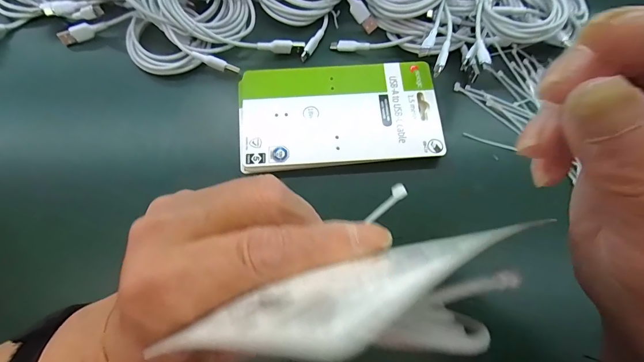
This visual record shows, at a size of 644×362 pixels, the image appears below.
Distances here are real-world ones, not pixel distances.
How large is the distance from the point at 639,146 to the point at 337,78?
0.259 metres

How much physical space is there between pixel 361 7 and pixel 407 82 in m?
0.091

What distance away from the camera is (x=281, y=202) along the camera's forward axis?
0.141 metres

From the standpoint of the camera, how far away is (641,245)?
0.353 feet

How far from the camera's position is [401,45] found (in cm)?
34.4

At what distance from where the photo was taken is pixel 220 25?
1.124ft

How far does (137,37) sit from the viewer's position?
0.346 m

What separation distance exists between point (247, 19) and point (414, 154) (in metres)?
0.211

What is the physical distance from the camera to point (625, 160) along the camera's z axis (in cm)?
10.4

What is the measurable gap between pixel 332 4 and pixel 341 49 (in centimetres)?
5.1

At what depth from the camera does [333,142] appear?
0.312 metres

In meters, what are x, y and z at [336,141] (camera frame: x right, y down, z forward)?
(0.013, -0.035, 0.313)

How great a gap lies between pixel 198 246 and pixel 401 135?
0.226 meters

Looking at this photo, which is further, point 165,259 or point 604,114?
point 165,259

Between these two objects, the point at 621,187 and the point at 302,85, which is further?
the point at 302,85

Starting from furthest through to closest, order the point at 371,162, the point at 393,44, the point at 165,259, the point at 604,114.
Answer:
1. the point at 393,44
2. the point at 371,162
3. the point at 165,259
4. the point at 604,114

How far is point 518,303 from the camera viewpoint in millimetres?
262

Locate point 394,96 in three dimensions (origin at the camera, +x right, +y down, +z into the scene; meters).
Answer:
(0.067, -0.078, 0.325)

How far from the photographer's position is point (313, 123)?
31.9cm

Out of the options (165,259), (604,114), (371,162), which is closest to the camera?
(604,114)

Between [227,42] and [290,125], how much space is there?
0.359 ft

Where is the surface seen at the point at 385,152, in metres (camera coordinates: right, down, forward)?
(0.056, -0.025, 0.309)

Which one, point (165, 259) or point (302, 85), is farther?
point (302, 85)
